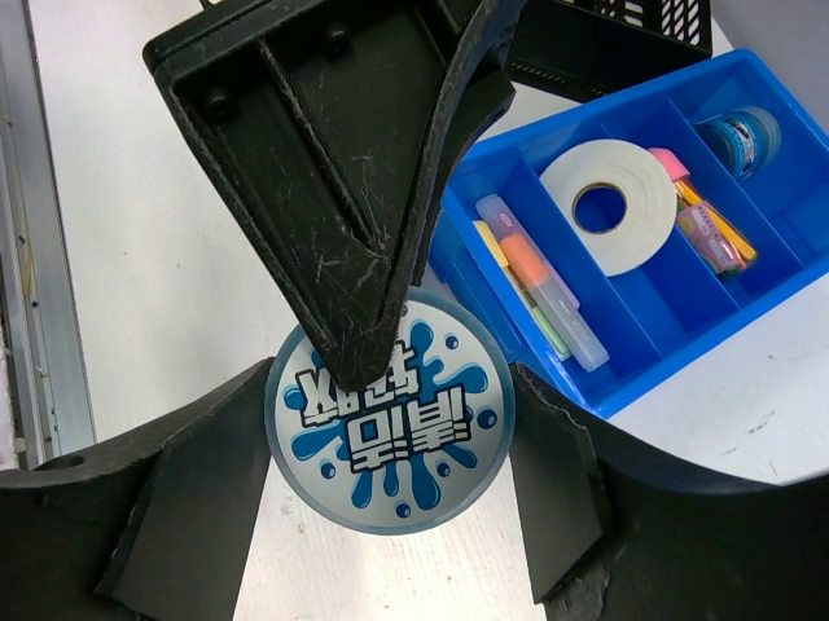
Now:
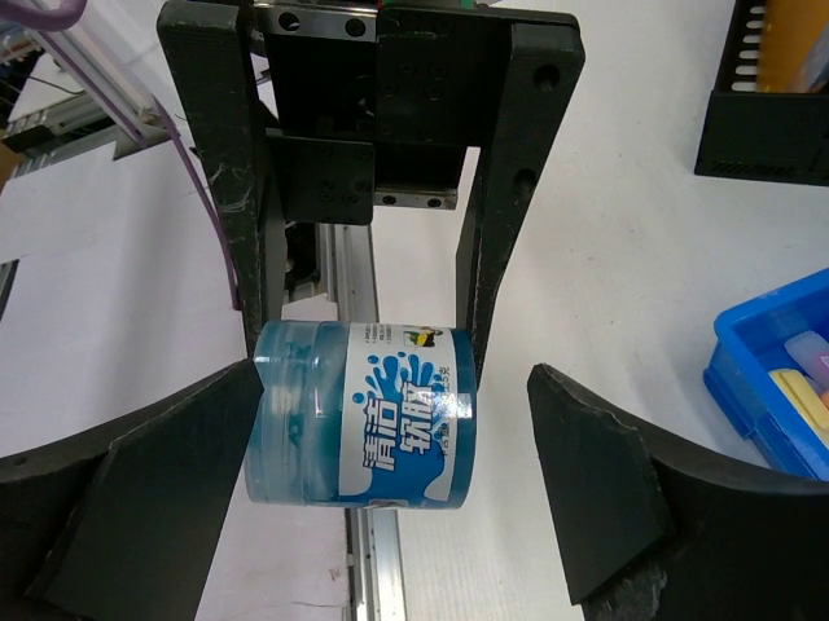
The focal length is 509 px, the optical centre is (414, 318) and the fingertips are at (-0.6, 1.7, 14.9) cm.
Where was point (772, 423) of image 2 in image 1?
[469, 257]
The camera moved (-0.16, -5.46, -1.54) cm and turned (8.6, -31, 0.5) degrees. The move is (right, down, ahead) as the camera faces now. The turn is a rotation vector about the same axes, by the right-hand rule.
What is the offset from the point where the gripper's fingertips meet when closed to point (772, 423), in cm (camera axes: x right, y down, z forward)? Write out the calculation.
Same point in image 1: (469, 257)
Lens distortion: small
Corrected for the turn = (469, 257) rotated by (-8.6, 31, -0.5) degrees = (798, 328)
Shift in y = 328 - 423 = -95 px
Pixels from centre = 328 - 318 = 10 px
Depth = (focal length * move down - pixels from centre * move ahead) / shift = (509 * (-5.46) - 10 * (-1.54)) / (-95) = (-2779.14 - (-15.4)) / (-95) = -2763.74 / (-95) = 29.1 cm
Right of the camera ~ 20.8 cm
Down from the camera ~ 6.1 cm
From the fingertips = (right, down, depth) - fingertips = (20.8, 6.1, 29.1) - (-0.6, 1.7, 14.9) = (21.4, 4.4, 14.2) cm
Is that point where the fingertips would close? no
